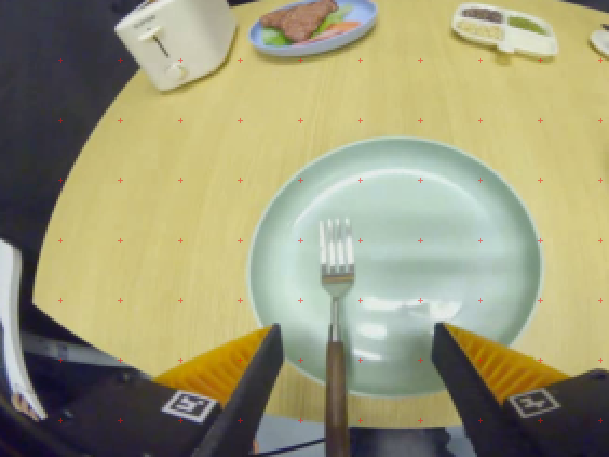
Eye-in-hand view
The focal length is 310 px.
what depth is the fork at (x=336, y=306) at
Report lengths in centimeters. 19.9 cm
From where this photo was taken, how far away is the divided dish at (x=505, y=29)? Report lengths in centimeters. 26.6 cm
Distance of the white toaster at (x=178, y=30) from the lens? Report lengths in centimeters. 28.2 cm
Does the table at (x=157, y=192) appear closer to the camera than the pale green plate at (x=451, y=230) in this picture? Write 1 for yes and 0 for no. 0
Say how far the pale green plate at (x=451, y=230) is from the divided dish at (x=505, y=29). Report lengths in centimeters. 36.5 cm
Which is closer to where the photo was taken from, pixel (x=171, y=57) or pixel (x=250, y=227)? Pixel (x=250, y=227)
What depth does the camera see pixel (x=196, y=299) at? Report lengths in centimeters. 24.5 cm
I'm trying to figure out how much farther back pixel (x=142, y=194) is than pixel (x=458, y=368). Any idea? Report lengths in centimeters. 21.4 cm
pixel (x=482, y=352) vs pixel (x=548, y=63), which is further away Pixel (x=548, y=63)
